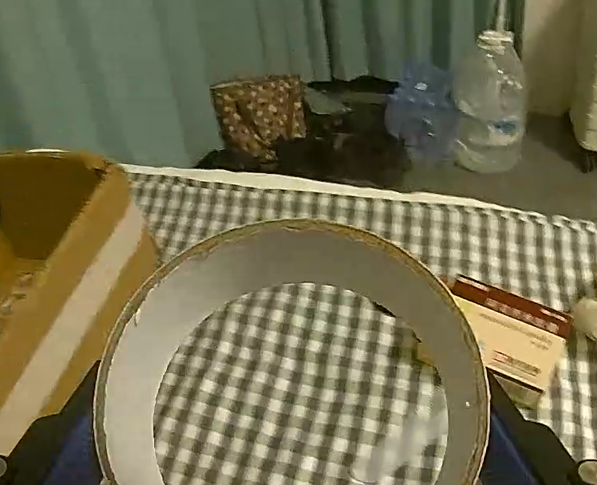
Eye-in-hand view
I want to know how far pixel 316,433 is from the camera.

roughly 0.335 m

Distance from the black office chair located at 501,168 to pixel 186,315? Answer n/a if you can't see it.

n/a

How far is the big round tape roll located at 294,412 from where the picture was taken? Answer n/a if you can't see it.

roughly 0.350 m

